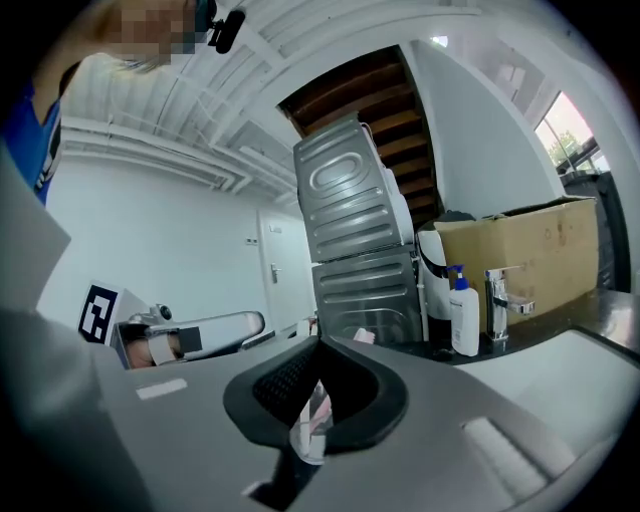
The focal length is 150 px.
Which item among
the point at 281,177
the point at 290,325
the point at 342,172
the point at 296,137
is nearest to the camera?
the point at 342,172

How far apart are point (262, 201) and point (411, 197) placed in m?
2.421

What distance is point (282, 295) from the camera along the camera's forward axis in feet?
8.236

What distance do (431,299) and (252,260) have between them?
7.364 feet

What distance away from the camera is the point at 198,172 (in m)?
1.519

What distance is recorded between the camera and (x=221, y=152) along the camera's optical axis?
1456 millimetres

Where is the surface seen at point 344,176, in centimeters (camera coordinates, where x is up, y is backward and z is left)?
(42.0, -74.3, -12.6)

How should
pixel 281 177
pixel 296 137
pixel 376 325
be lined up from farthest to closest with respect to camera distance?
pixel 281 177
pixel 296 137
pixel 376 325

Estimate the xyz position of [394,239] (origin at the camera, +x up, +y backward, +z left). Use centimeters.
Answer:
(7.3, -62.0, -32.2)

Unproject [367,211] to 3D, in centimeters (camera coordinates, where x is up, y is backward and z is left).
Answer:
(21.0, -68.1, -22.1)

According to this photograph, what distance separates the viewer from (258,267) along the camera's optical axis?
2239 millimetres

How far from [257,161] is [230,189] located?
0.658 meters

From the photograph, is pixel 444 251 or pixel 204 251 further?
pixel 204 251

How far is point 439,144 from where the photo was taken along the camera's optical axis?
3.811 feet

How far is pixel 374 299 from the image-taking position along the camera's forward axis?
0.649 meters

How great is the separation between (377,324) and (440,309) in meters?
0.746

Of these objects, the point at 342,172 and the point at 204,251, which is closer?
the point at 342,172

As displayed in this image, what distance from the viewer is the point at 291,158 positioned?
6.805 feet

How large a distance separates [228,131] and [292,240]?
2.152 meters

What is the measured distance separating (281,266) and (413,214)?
2374 millimetres

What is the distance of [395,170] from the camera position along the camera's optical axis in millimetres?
1594

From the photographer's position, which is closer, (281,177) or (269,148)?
(269,148)

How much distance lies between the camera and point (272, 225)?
2673mm
